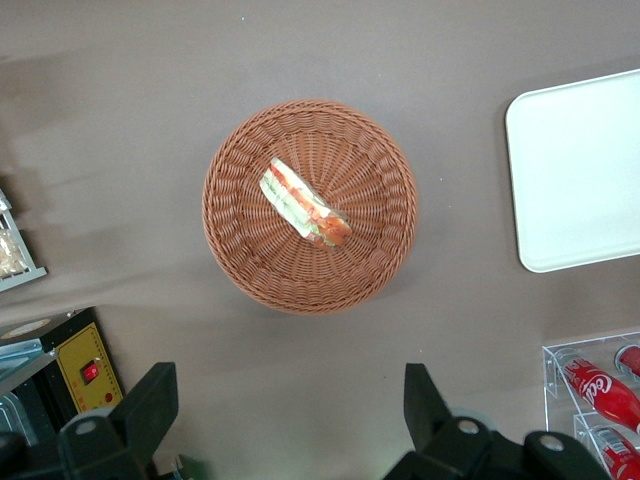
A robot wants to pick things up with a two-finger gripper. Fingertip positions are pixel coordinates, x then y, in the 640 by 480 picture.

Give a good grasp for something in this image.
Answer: [[284, 231], [325, 187]]

